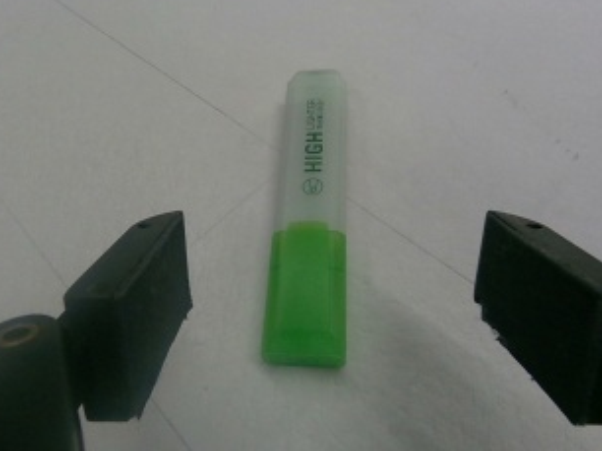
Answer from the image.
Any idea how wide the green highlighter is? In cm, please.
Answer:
2.1 cm
